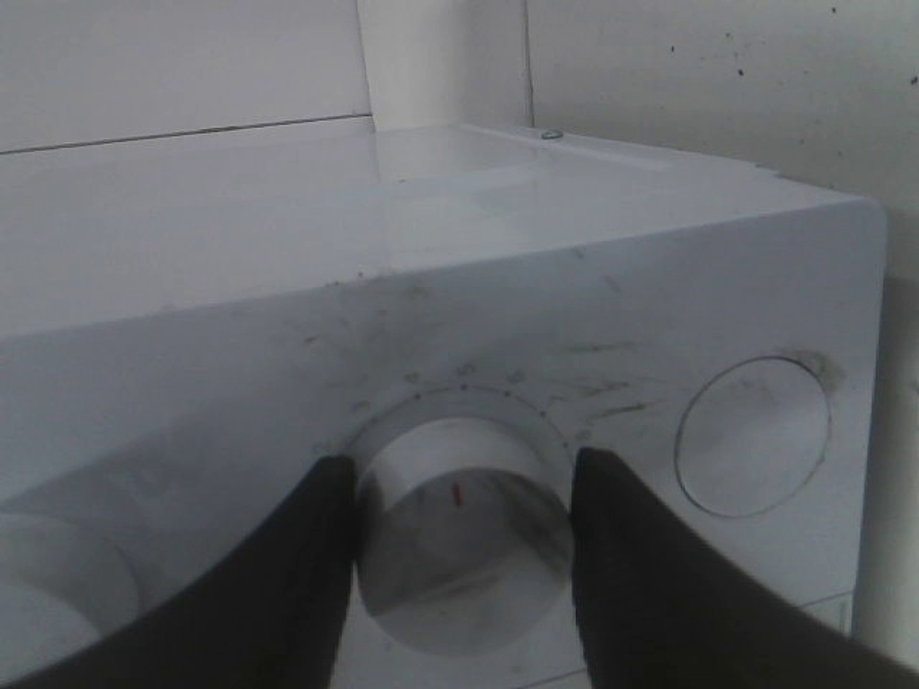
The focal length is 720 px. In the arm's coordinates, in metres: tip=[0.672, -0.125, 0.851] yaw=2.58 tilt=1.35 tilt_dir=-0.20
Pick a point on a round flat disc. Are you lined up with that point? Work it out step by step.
Round flat disc: pixel (754, 439)
Going straight down, the gripper lands at: (460, 503)
Error right in the image ~ -0.008 m (as if seen from straight overhead; perspective puts the point's pixel right of the landing spot)
Error up in the image ~ -0.010 m (as if seen from straight overhead; perspective puts the point's pixel above the landing spot)
Image right, in the arm's axes = (cos(yaw), sin(yaw)) = (cos(2.58), sin(2.58)) = (-0.846, 0.533)
Image up, in the arm's axes = (-sin(yaw), cos(yaw)) = (-0.533, -0.846)
Move = error right * image right + error up * image up = -0.008 * (-0.846, 0.533) + (-0.010) * (-0.533, -0.846) = (0.012, 0.004) m
Goal = tip + move = (0.672, -0.125) + (0.012, 0.004) = (0.684, -0.121) m
Distance to move = sqrt(0.012**2 + 0.004**2) = 0.013 m
Lined up (within 0.02 m)? 0.013 < 0.02, so yes
